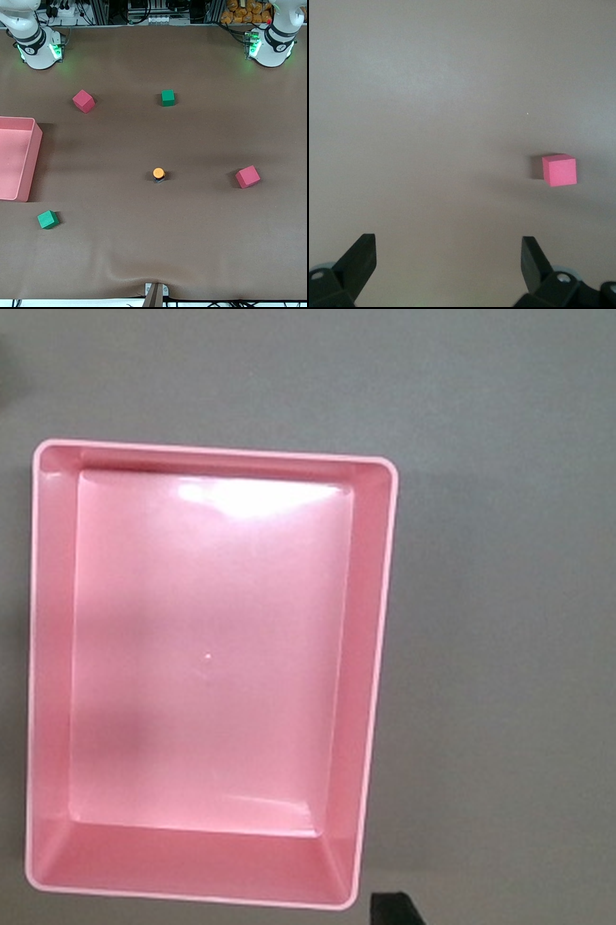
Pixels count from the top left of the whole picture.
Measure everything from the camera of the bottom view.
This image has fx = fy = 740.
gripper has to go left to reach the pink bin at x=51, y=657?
Yes.
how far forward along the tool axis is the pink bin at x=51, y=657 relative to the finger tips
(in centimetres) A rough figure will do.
Approximately 41 centimetres.
